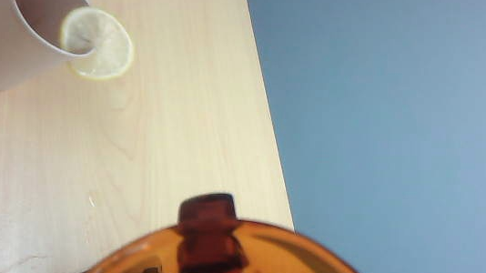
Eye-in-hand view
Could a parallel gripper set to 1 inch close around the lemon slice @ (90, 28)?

No

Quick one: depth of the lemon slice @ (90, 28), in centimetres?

32.3 centimetres

